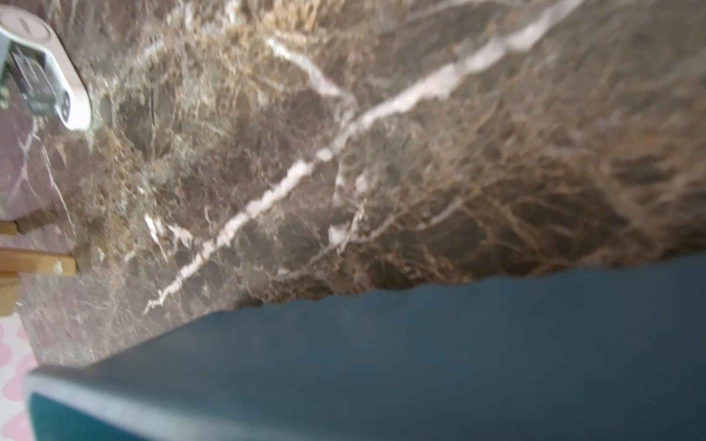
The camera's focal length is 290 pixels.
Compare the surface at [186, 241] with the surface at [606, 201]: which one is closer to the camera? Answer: surface at [606, 201]
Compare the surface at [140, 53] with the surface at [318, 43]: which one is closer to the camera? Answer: surface at [318, 43]
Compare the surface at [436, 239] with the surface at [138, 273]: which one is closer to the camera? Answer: surface at [436, 239]
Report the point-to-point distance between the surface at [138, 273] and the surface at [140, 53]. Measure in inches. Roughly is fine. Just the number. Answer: 5
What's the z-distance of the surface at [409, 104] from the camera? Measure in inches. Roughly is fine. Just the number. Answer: 3
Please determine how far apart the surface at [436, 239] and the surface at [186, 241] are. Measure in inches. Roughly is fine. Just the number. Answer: 5
